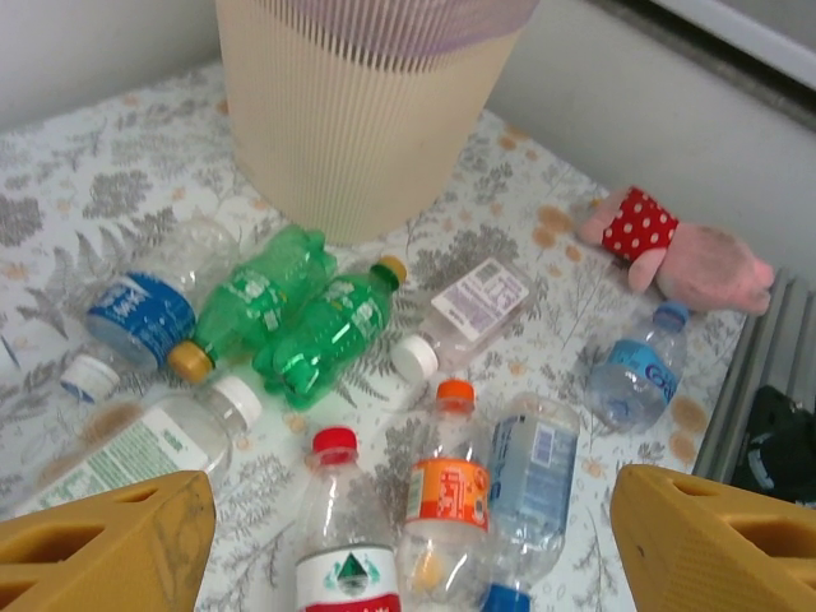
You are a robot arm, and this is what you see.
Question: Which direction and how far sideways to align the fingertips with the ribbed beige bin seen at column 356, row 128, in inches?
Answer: 1.6in left

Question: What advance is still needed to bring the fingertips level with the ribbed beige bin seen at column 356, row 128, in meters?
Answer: about 0.339m

